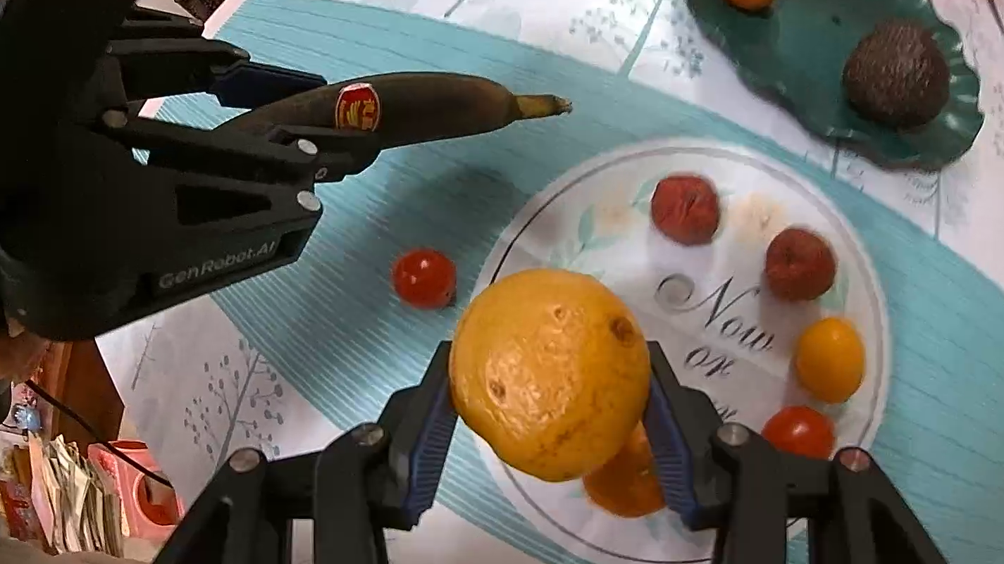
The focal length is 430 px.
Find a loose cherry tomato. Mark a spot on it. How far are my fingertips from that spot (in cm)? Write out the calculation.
Where the fingertips would meet: pixel (552, 357), depth ≈ 12.9 cm
Loose cherry tomato: pixel (424, 277), depth ≈ 17.3 cm
Forward = object depth - fingertip depth = 17.3 - 12.9 = 4.4 cm
Right of the fingertips ≈ -5.3 cm
Down from the fingertips ≈ -2.0 cm
Distance = √(forward² + right² + down²) = √(4.4² + (-5.3)² + (-2.0)²) = 7.2 cm
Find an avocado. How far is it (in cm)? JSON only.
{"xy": [895, 81], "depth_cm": 15.7}
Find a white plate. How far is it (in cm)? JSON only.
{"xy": [721, 282], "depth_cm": 17.9}
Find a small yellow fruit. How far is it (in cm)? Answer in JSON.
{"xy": [828, 358], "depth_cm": 14.0}
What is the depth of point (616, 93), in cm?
21.8
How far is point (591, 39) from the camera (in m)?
0.233
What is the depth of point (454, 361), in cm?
10.0
